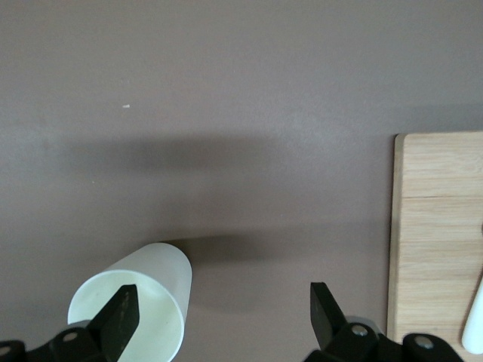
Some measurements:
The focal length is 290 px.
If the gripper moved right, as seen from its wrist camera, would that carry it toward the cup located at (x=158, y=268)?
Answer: no
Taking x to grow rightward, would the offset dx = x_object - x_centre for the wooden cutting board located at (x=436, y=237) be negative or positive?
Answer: positive
